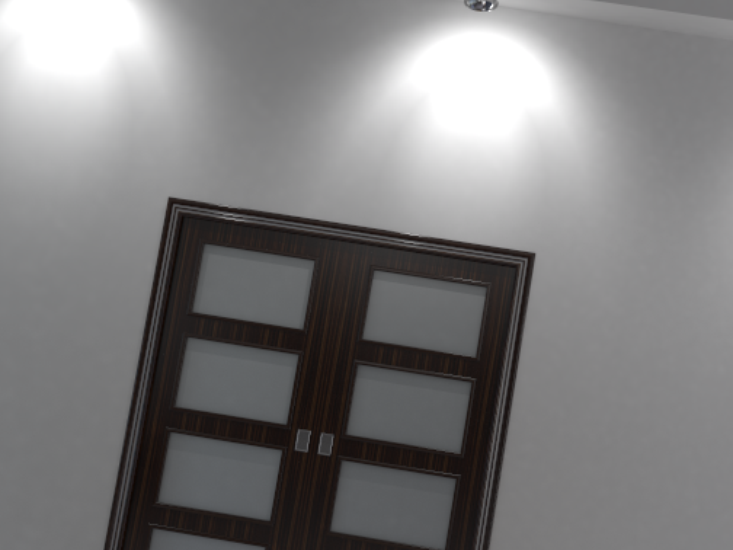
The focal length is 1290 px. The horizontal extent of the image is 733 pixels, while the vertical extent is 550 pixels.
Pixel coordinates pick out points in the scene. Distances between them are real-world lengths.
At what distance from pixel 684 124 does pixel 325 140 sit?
1.70 m

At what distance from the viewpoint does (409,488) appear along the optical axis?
19.6 ft

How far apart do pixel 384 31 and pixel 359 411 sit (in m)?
1.81

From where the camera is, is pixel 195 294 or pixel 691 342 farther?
pixel 195 294

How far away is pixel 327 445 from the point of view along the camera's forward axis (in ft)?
19.9

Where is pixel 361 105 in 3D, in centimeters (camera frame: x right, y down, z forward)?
(-2, -81, 616)

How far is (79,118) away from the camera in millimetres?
6346

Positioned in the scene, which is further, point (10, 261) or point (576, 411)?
point (10, 261)

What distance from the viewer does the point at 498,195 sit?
6.02 m

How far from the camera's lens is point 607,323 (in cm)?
590

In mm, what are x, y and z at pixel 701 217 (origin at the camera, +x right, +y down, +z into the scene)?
(1556, -268, 5882)

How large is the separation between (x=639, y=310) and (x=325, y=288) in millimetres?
1474

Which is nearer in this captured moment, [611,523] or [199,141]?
[611,523]

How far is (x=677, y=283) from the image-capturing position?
5.87m

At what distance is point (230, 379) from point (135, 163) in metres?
1.12

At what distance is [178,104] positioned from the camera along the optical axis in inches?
247

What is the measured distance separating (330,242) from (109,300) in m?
1.08

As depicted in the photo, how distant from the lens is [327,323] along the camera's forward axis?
240 inches

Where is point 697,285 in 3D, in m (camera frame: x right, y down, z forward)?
(1.53, 0.05, 5.85)

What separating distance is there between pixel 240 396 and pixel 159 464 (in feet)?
1.61

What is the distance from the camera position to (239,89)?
20.5ft
